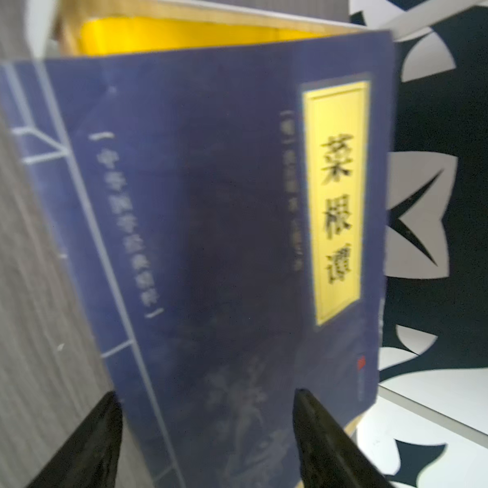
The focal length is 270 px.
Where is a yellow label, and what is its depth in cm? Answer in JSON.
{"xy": [336, 105], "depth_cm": 10.1}
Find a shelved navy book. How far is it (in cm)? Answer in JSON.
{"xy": [206, 161], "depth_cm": 8.0}
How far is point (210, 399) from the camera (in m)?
0.096
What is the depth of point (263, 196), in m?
0.092
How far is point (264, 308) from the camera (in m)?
0.101
